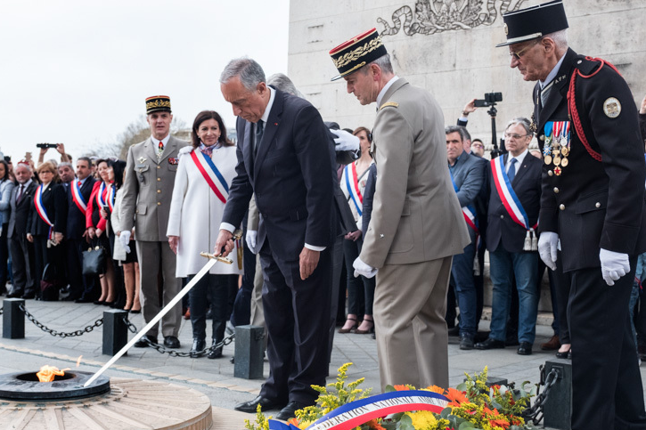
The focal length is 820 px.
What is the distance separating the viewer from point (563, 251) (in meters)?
3.67

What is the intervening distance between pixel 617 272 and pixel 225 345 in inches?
182

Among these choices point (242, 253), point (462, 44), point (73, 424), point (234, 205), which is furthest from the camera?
point (462, 44)

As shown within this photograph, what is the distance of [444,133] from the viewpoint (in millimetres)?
4186

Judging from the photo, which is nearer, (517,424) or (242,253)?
(517,424)

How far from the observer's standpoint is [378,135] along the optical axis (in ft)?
13.1

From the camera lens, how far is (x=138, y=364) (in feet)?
20.4

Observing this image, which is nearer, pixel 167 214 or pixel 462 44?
pixel 167 214

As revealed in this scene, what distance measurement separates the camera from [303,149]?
4.52 meters

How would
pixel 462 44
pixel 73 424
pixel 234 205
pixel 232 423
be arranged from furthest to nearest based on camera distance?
pixel 462 44
pixel 234 205
pixel 232 423
pixel 73 424

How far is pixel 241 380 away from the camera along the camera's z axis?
5554 mm

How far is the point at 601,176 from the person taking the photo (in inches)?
140

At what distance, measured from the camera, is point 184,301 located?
9263 millimetres

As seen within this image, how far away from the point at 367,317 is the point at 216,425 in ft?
14.8

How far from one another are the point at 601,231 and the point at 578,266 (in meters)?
0.18

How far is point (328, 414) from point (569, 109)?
6.16ft

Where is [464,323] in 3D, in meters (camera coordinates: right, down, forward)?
(1.30, 1.00, 7.50)

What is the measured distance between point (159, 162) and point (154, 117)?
1.32ft

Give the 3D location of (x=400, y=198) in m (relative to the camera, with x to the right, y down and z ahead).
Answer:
(0.37, -0.08, 3.91)

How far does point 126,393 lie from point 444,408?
1.83 metres

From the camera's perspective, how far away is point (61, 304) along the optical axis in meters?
11.1

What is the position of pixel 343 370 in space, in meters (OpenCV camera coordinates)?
(0.07, 0.53, 2.78)

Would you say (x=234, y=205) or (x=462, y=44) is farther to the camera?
(x=462, y=44)
